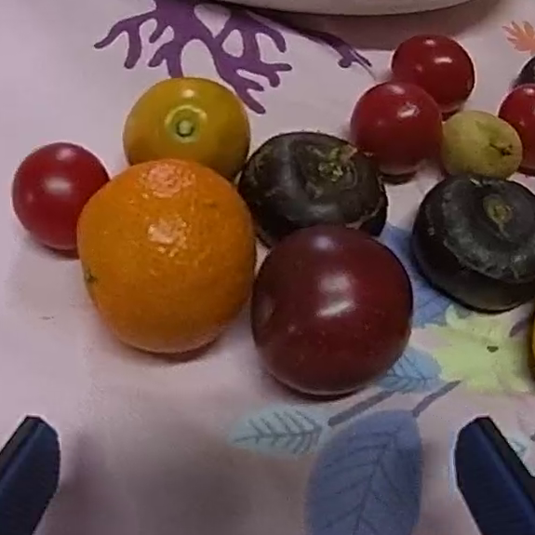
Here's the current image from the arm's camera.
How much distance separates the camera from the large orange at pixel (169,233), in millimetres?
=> approx. 122 millimetres
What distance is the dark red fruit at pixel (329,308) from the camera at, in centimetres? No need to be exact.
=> approx. 12 centimetres
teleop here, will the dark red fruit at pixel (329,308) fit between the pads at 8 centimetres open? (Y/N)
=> Y
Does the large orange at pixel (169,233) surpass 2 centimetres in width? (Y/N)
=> Y
